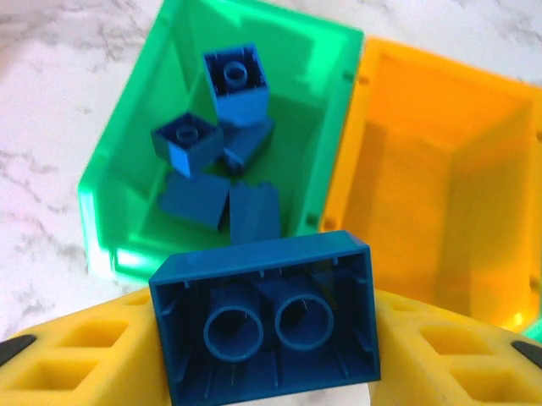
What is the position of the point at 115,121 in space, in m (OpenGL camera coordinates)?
(-0.081, 0.042, -0.172)

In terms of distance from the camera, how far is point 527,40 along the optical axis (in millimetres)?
312

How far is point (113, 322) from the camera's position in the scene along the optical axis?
0.07m

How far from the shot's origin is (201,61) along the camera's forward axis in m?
0.26

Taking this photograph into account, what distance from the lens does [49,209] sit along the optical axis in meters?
0.23

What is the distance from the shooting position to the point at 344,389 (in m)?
0.23

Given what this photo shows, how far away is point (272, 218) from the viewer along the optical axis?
0.21 metres

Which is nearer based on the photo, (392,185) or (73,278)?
(73,278)

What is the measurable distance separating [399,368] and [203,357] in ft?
0.15

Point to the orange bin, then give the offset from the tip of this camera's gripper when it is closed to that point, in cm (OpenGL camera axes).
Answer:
(440,169), offset (13.8, 5.6, -17.2)

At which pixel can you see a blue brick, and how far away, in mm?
[264,317], 78 mm

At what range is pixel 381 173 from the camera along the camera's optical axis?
26.1 cm

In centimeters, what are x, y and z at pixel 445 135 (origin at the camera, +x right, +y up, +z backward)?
(13.9, 5.2, -25.9)

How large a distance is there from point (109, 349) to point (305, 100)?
24.0 cm

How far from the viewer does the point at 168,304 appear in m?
0.08

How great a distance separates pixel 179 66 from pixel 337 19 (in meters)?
0.16

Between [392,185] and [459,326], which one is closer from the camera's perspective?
[459,326]

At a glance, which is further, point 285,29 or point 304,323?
point 285,29

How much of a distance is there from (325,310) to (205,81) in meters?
0.23
